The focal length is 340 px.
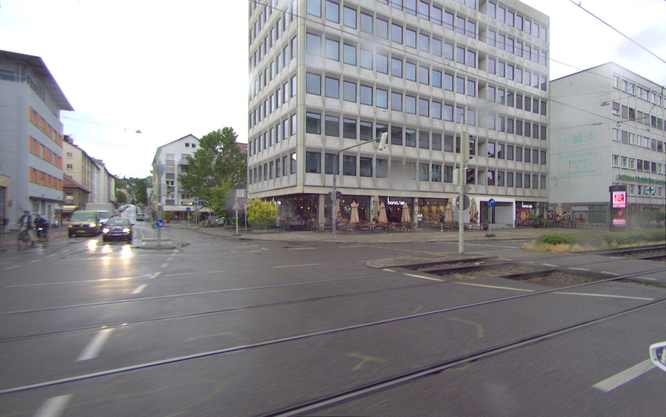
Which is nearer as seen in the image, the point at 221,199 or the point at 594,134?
the point at 221,199

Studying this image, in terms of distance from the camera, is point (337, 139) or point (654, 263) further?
point (337, 139)

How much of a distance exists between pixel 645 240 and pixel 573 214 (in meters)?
30.6

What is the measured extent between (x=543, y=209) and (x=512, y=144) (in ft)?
37.5

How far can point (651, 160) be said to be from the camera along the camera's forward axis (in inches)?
1948

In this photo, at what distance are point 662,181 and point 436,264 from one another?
2465 inches

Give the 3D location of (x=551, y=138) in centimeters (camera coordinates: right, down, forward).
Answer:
(3029, -983, 4797)

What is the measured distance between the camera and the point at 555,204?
139ft

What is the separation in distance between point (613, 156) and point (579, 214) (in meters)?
8.06

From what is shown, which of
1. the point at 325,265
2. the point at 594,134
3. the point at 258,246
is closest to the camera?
the point at 325,265

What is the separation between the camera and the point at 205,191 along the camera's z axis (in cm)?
4793

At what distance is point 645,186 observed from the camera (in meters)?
46.6

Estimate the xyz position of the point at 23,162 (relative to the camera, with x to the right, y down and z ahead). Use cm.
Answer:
(-3205, -476, 3511)

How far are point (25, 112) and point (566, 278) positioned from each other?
156ft

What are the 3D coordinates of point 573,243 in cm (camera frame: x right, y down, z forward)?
(1065, 137, 1530)

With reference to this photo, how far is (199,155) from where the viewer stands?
4856 centimetres

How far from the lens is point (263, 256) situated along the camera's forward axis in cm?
1167

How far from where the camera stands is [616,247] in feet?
50.9

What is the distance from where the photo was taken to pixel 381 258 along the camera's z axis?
10.0 meters

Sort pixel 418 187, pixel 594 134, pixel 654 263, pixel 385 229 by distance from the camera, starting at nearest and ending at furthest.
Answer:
pixel 654 263, pixel 385 229, pixel 418 187, pixel 594 134

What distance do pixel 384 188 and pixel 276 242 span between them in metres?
18.1

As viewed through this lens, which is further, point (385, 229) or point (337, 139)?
point (337, 139)

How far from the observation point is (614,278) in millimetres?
7651
